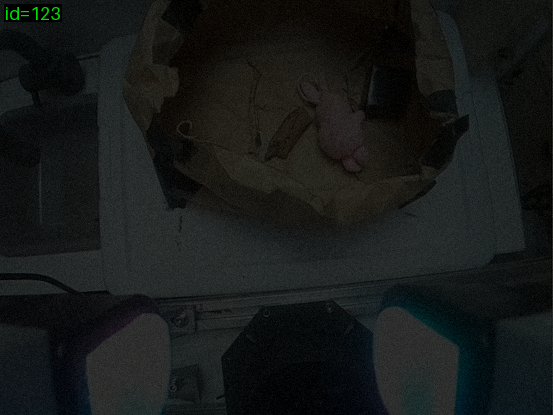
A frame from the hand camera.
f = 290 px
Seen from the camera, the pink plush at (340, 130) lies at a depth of 27.6 cm.
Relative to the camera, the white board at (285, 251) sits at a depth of 30.3 cm.
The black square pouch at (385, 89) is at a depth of 28.4 cm.
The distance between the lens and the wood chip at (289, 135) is 30.5 cm.
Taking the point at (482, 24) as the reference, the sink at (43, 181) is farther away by 7.3 cm.
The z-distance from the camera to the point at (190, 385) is 28.3 cm.
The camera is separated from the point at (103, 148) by 31.7 cm.
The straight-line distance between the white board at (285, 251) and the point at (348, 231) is 7.0 cm.
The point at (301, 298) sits 29.7 cm from the camera.
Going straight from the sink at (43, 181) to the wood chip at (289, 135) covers 32.1 cm.
